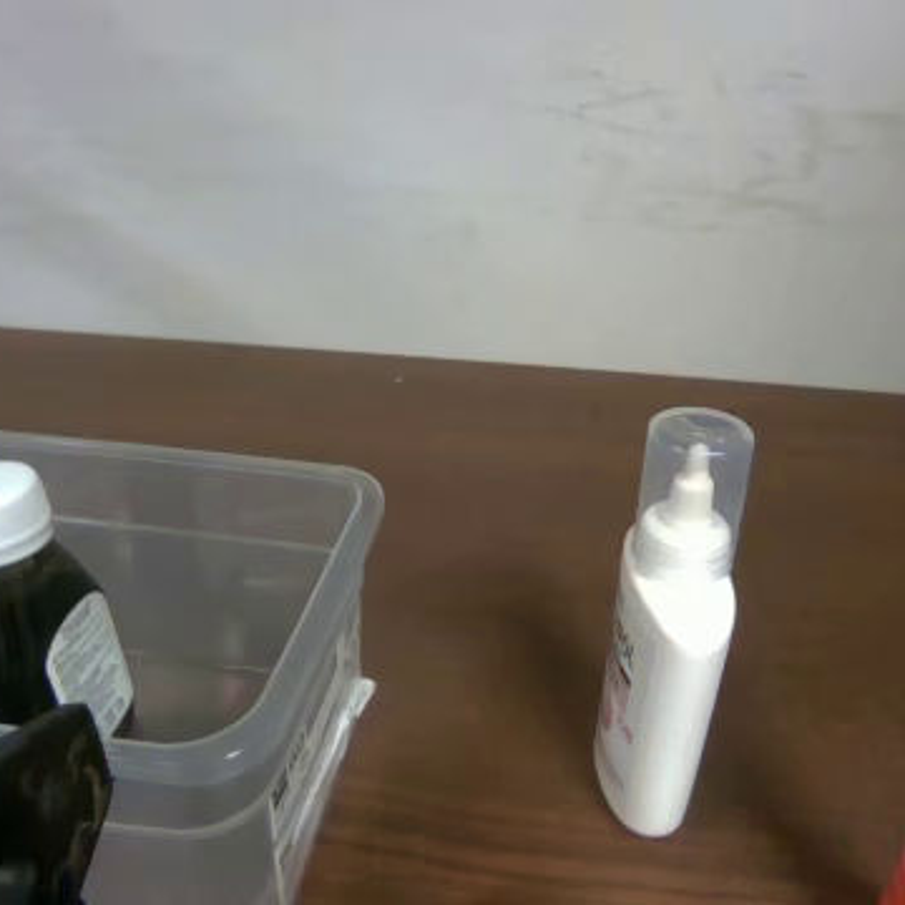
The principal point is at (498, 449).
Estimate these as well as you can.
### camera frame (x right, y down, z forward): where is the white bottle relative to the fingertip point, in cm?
5.1, 0.8, 14.1

